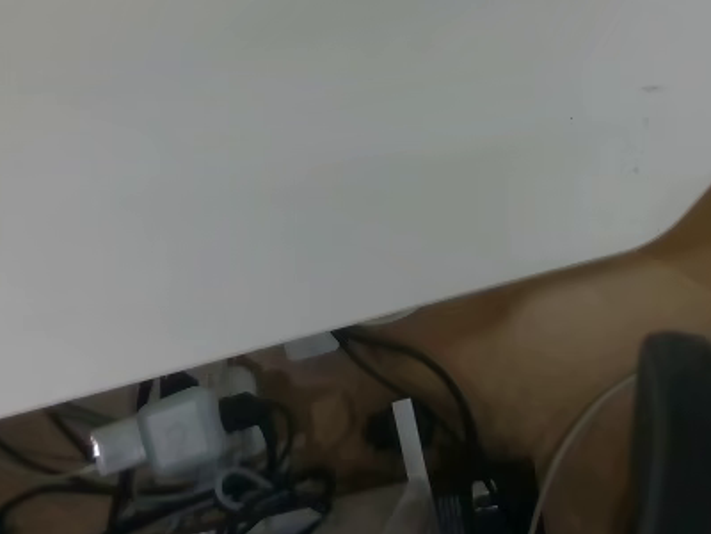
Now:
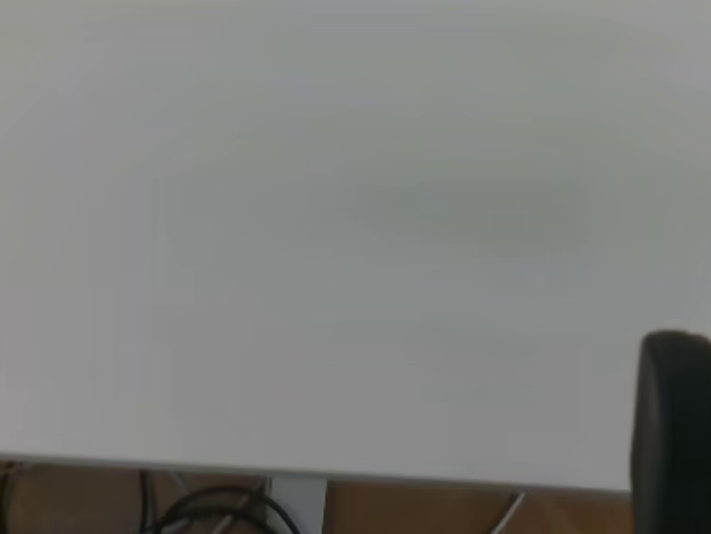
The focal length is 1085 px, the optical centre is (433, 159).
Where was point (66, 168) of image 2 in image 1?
out of view
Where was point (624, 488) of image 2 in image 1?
[577, 262]
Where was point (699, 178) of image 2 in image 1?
out of view
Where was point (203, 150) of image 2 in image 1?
[29, 47]
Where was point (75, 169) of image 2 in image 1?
out of view
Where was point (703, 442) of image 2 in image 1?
on the gripper
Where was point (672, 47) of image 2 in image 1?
out of view
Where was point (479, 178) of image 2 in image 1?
out of view
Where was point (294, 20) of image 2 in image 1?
out of view
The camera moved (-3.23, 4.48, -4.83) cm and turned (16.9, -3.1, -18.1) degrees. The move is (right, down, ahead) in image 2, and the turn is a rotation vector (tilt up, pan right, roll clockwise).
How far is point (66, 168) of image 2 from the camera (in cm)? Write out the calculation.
In image 1: out of view, so can't triangulate
Depth ≈ 49.7 cm
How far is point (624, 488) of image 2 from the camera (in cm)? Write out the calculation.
In image 1: (577, 262)
Lens distortion: small
Corrected for the turn = (577, 262) rotated by (-16.9, 3.1, 18.1) degrees = (555, 656)
Disparity in y = 656 - 488 = 168 px
Pixels from centre = 656 - 159 = 497 px
Depth = (focal length * move down - pixels from centre * move ahead) / disparity = (1085 * 4.48 - 497 * (-4.83)) / 168 = (4860.8 - (-2400.51)) / 168 = 7261.31 / 168 = 43.2 cm
